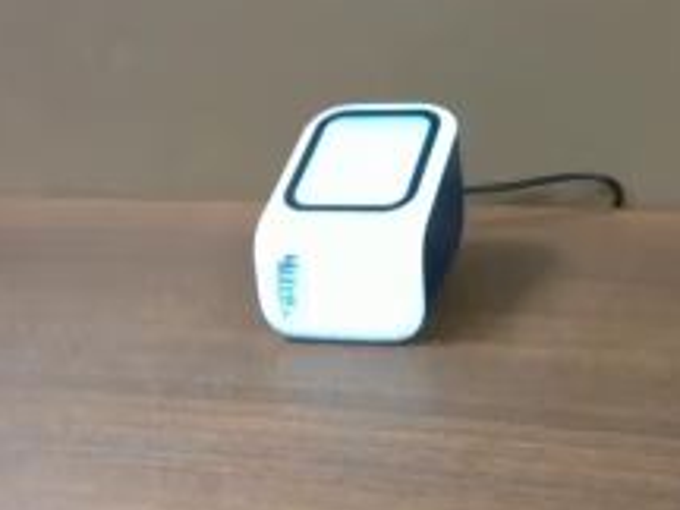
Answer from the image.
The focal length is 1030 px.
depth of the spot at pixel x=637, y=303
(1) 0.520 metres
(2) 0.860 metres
1
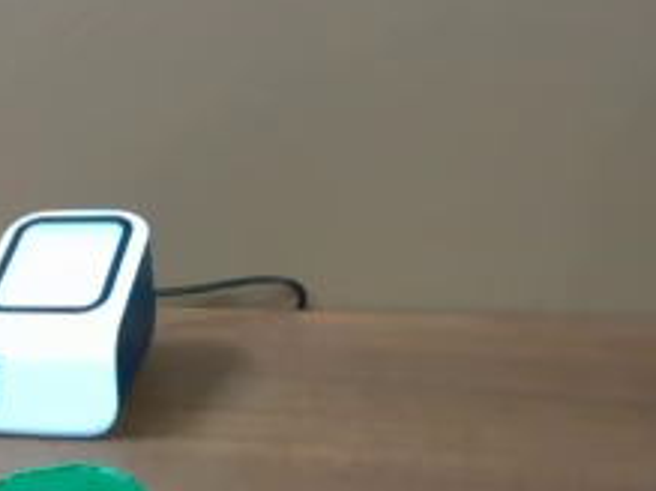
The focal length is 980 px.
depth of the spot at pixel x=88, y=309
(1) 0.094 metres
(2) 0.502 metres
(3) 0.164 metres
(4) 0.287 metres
2
